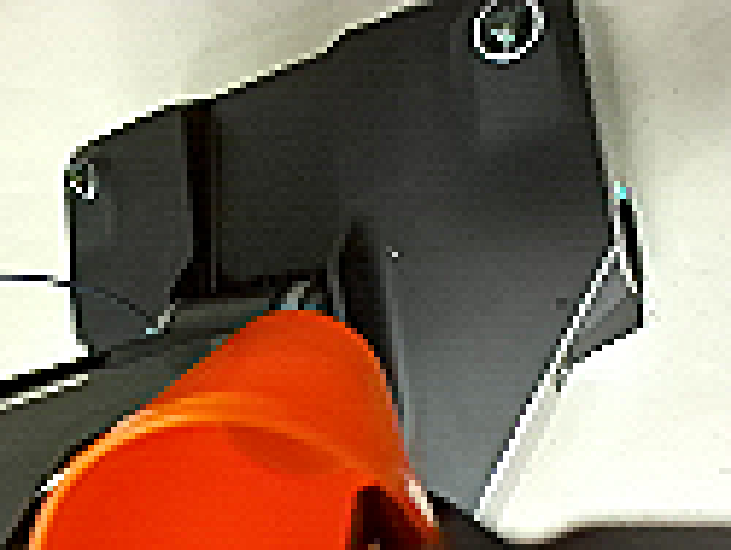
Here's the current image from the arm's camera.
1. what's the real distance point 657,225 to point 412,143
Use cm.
About 35.1 centimetres apart.
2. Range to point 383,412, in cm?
Around 14.2 centimetres.
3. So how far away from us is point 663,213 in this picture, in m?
0.654 metres.
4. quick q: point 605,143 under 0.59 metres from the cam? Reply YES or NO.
YES
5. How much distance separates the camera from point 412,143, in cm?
Around 48.5 centimetres.
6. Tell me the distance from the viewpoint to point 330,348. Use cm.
Close to 16.6 centimetres.
